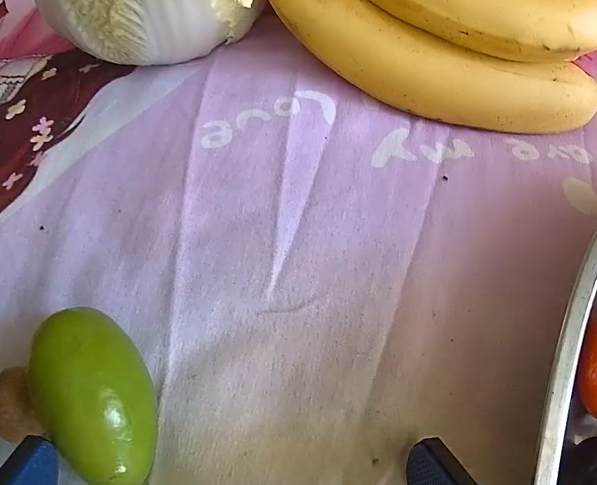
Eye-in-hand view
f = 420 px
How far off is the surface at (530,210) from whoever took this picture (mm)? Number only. 143
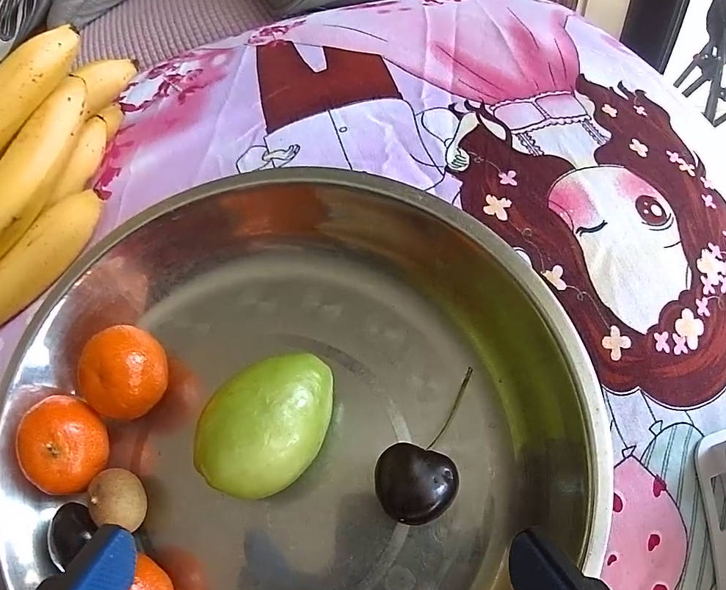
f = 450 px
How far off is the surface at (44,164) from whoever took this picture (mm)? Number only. 180
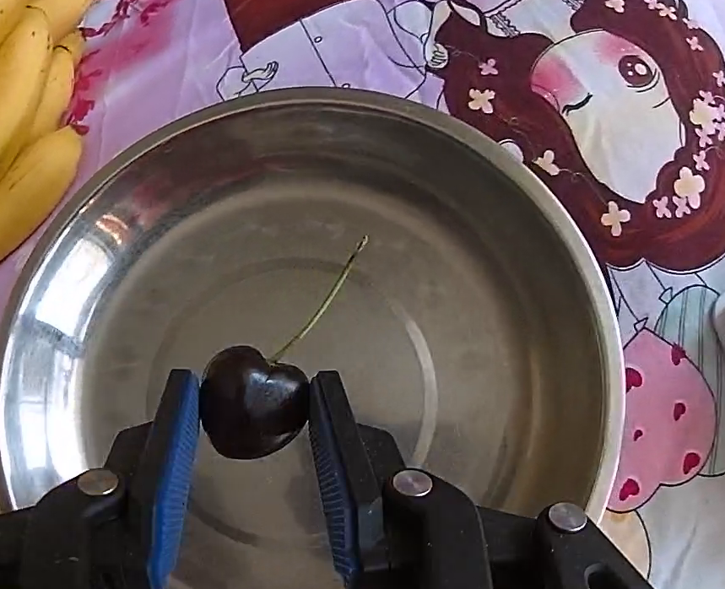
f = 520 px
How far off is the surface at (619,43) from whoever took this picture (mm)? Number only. 212
